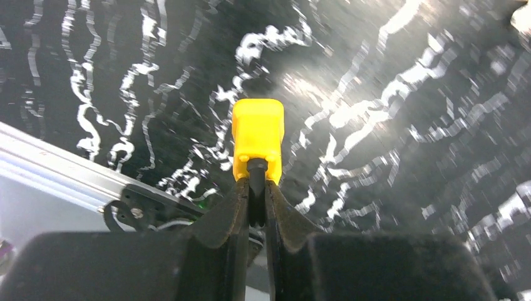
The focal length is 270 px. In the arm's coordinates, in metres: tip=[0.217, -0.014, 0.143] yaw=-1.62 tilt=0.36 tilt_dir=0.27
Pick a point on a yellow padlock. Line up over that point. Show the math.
Yellow padlock: at (257, 135)
Where the gripper would land: (256, 185)
Gap right in the image ~ 0.001 m
Gap up in the image ~ 0.029 m
Image right, in the arm's axes = (cos(yaw), sin(yaw)) = (cos(-1.62), sin(-1.62)) = (-0.049, -0.999)
Image up, in the arm's axes = (-sin(yaw), cos(yaw)) = (0.999, -0.049)
Move = gap right * image right + gap up * image up = 0.001 * (-0.049, -0.999) + 0.029 * (0.999, -0.049) = (0.029, -0.002) m
New position = tip + move = (0.217, -0.014) + (0.029, -0.002) = (0.246, -0.016) m
Length of the move = sqrt(0.029**2 + (-0.002)**2) = 0.029 m
Lined up to begin with (within 0.02 m)? 0.029 >= 0.02, so no
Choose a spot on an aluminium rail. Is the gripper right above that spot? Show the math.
Aluminium rail: at (62, 164)
Where the gripper would land: (256, 185)
Gap right in the image ~ -0.262 m
Gap up in the image ~ -0.092 m (measured parallel to the ground, though from here the point appears above the landing spot)
Image right, in the arm's axes = (cos(yaw), sin(yaw)) = (cos(-1.62), sin(-1.62)) = (-0.049, -0.999)
Image up, in the arm's axes = (-sin(yaw), cos(yaw)) = (0.999, -0.049)
Move = gap right * image right + gap up * image up = -0.262 * (-0.049, -0.999) + (-0.092) * (0.999, -0.049) = (-0.079, 0.266) m
New position = tip + move = (0.217, -0.014) + (-0.079, 0.266) = (0.138, 0.252) m
Length of the move = sqrt((-0.079)**2 + 0.266**2) = 0.277 m
Lined up (within 0.02 m)? 0.277 >= 0.02, so no
